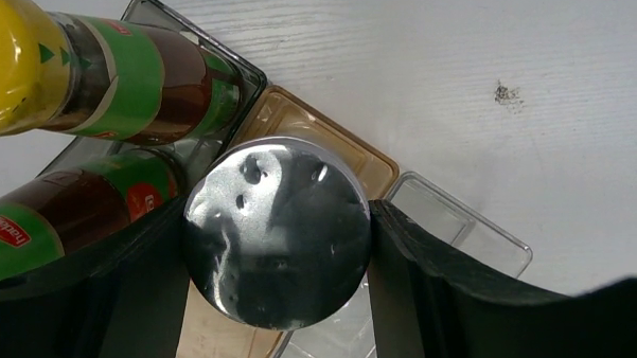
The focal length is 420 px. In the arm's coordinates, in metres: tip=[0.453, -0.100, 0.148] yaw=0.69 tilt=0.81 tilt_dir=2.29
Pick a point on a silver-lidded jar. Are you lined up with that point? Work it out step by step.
Silver-lidded jar: at (278, 243)
Spot straight below the gripper: (278, 207)
Offset right in the image: about 0.002 m
Offset up in the image: about -0.004 m
Image right, in the arm's axes = (cos(yaw), sin(yaw)) = (cos(0.69), sin(0.69)) = (0.771, 0.637)
Image up, in the arm's axes = (-sin(yaw), cos(yaw)) = (-0.637, 0.771)
Move = offset right * image right + offset up * image up = 0.002 * (0.771, 0.637) + (-0.004) * (-0.637, 0.771) = (0.004, -0.002) m
Target = tip + move = (0.453, -0.100) + (0.004, -0.002) = (0.457, -0.102) m
Distance to move = sqrt(0.004^2 + (-0.002)^2) = 0.004 m
Lined up (within 0.02 m)? 0.004 < 0.02, so yes
